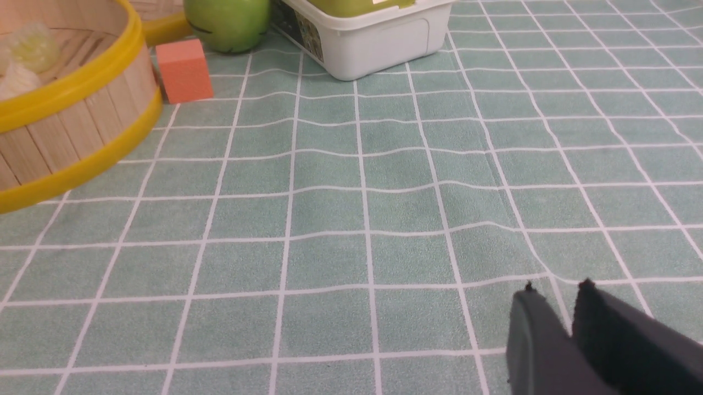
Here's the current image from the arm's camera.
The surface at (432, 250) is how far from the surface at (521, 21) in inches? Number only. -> 13.1
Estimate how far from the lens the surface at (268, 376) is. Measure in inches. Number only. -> 9.0
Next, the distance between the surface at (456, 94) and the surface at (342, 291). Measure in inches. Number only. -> 8.6
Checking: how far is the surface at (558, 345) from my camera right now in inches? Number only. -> 3.5
